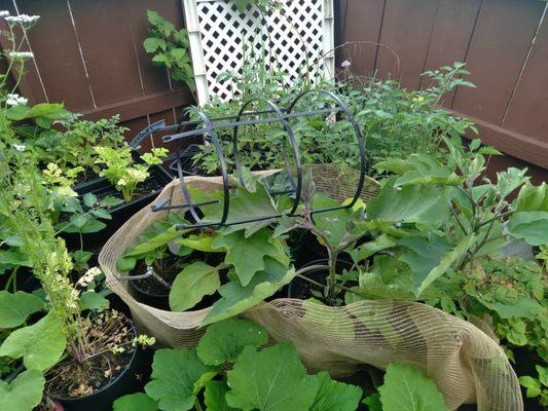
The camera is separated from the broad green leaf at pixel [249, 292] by 1131 mm.
